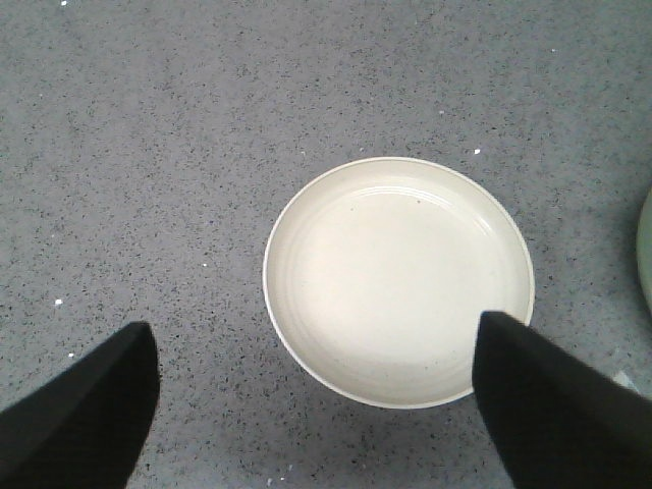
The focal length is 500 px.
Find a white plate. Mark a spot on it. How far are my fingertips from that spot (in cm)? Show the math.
Where the fingertips would meet: pixel (314, 349), depth ≈ 12.0 cm
White plate: pixel (390, 254), depth ≈ 39.2 cm
Forward = object depth - fingertip depth = 39.2 - 12.0 = 27.2 cm
Right of the fingertips ≈ 5.9 cm
Down from the fingertips ≈ -0.6 cm
Straight-line distance = sqrt(forward^2 + right^2 + down^2) = sqrt(27.2^2 + 5.9^2 + (-0.6)^2) = 27.8 cm
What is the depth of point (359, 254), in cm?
39.4
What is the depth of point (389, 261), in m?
0.389
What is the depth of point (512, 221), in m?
0.378
